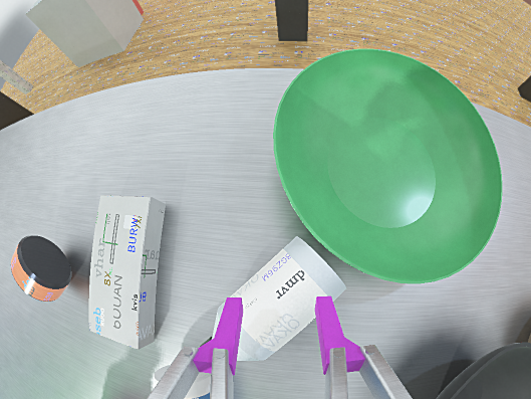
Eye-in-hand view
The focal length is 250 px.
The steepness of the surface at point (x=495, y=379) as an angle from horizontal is 38 deg.
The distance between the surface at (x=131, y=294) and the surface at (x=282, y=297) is 0.147 m.
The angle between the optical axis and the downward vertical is 16 deg.
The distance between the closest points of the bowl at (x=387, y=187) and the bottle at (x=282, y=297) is 0.007 m.
